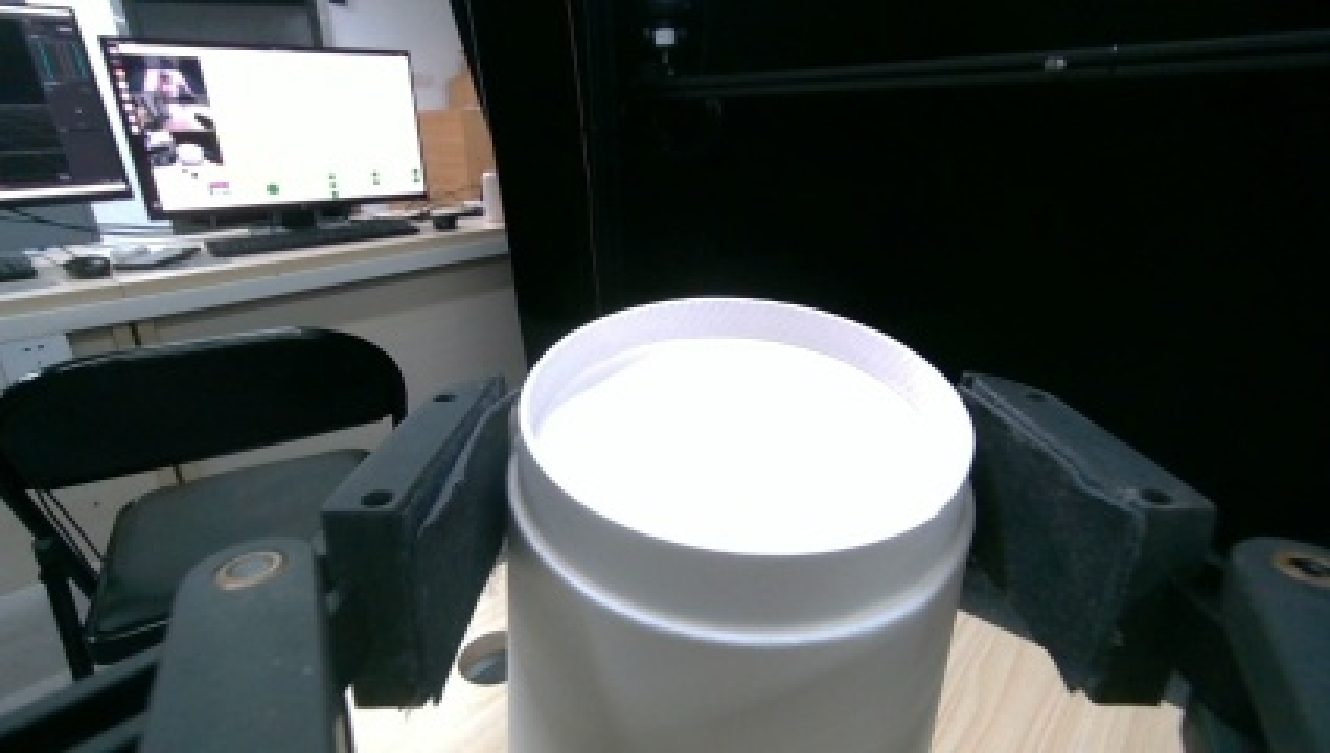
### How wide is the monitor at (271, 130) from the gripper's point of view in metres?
0.36

